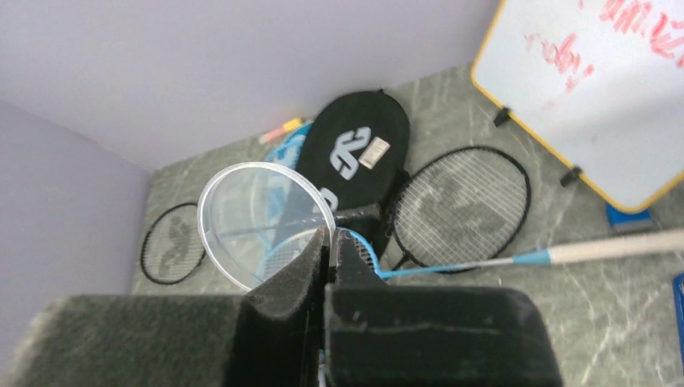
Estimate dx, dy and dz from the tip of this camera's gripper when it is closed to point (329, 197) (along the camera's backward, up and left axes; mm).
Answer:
(-537, 8, 31)

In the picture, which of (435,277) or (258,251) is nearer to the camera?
(258,251)

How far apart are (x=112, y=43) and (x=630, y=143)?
82.8 centimetres

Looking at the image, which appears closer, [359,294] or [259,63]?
[359,294]

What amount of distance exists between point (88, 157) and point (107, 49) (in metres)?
0.360

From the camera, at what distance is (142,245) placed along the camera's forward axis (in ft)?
2.950

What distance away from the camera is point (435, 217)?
60.1cm

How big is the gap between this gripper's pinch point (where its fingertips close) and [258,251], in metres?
0.059

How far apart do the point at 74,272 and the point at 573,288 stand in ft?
3.205

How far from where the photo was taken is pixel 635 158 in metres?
0.444

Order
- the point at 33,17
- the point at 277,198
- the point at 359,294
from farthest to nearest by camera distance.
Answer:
the point at 33,17, the point at 277,198, the point at 359,294

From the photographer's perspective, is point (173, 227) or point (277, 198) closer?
point (277, 198)

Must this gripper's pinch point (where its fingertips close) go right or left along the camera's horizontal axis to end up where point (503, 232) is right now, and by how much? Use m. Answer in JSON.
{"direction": "right", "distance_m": 0.249}

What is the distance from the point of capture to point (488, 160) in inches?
23.67

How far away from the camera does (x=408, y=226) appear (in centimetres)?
61.7

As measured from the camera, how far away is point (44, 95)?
2.380ft

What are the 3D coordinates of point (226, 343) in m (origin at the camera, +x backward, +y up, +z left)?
(-0.032, -0.014, 0.011)

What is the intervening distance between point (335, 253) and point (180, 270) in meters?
0.822

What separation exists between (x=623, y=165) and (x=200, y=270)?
0.803m

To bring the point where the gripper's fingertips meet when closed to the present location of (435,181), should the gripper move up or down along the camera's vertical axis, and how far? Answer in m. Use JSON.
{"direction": "up", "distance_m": 0.037}

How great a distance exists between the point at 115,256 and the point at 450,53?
91.4 centimetres

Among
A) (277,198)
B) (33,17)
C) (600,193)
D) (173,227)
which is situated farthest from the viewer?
(173,227)

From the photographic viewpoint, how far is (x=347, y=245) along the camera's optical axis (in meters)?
0.119

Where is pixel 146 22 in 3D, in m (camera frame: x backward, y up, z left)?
(-0.585, 0.285, 0.341)

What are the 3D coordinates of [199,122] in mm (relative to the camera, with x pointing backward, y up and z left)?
(-828, 166, 353)

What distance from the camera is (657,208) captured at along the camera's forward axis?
0.478 metres

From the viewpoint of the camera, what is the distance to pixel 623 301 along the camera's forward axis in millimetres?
460
